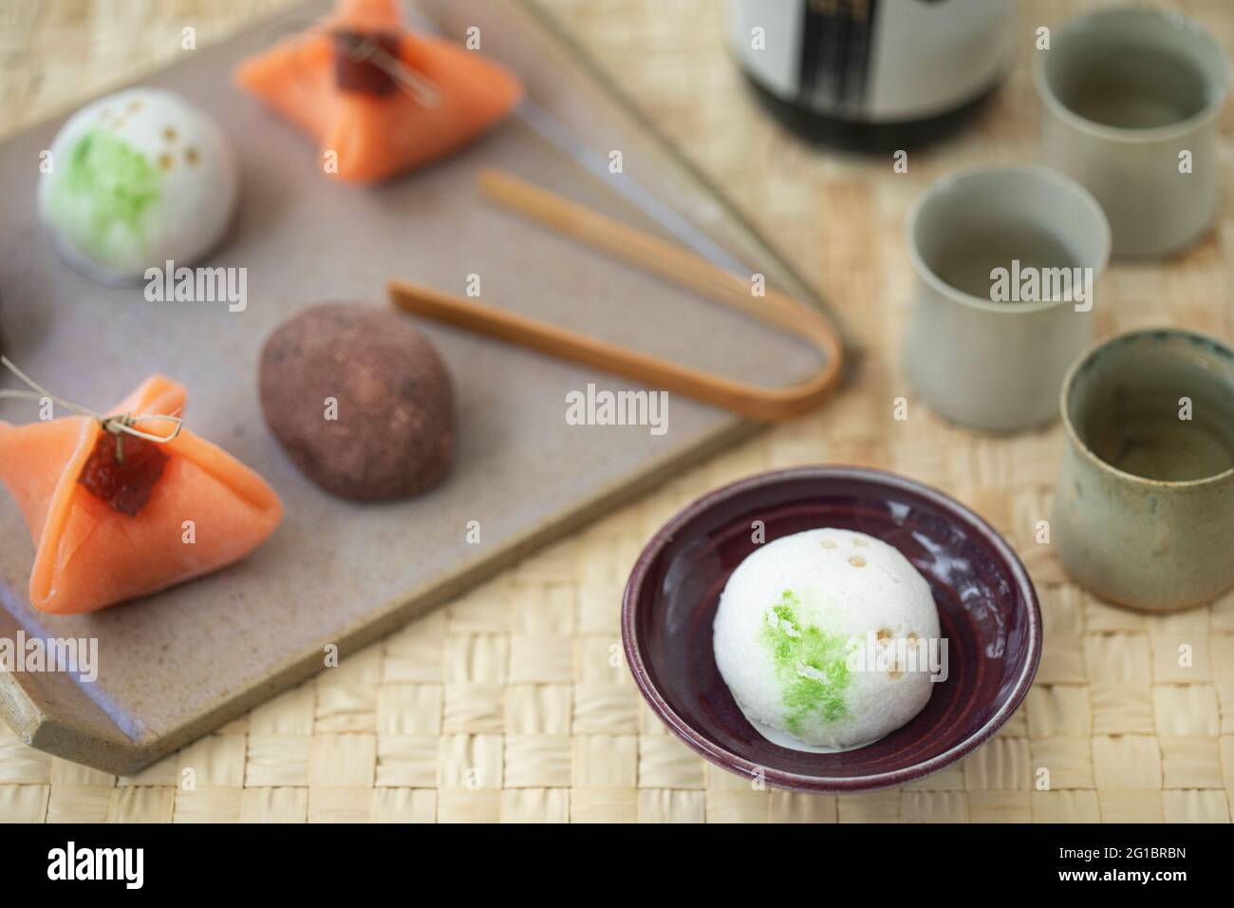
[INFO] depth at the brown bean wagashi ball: 58 centimetres
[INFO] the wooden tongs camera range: 64 centimetres
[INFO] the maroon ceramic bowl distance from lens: 56 centimetres
